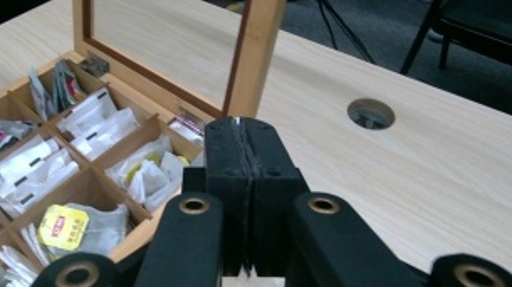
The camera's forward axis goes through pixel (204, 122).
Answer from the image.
**Could you estimate the x, y, z coordinates of the lid relative to the camera? I'd like them in centimetres, and the axes are x right, y forward, z up.**
(-1.3, 30.6, 5.9)

**Where would the yellow label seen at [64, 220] be in the camera's coordinate system (x right, y forward, z up)? Give x, y, z in centimetres.**
(-10.0, 26.1, -7.1)

